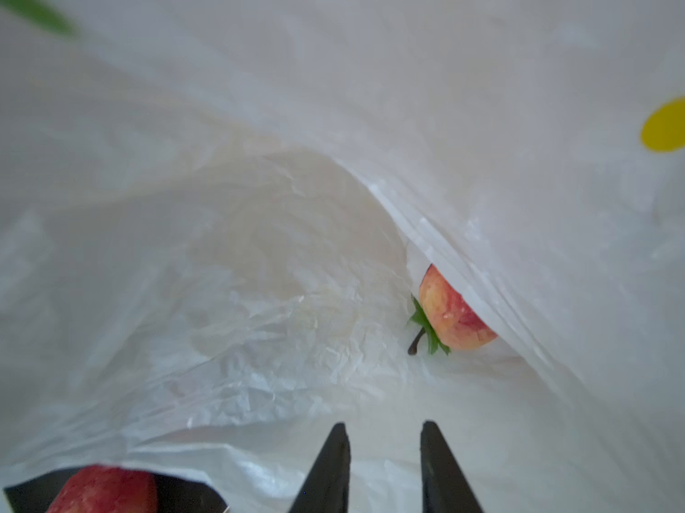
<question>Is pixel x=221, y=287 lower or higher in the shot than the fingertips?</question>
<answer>Pixel x=221, y=287 is higher in the shot.</answer>
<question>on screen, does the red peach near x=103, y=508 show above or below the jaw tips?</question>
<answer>In the frame, the red peach near x=103, y=508 is below the jaw tips.</answer>
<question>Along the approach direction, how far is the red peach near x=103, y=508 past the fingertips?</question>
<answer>Moving straight along its axis, the tool tip reaches the level of the red peach near x=103, y=508 after 3.1 cm.</answer>
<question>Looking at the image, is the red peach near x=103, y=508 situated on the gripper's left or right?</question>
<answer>The red peach near x=103, y=508 lies to the gripper's left.</answer>
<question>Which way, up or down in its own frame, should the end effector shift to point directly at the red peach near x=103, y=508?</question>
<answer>For pointing at the red peach near x=103, y=508, the required vertical shift in the gripper's own frame is down.</answer>
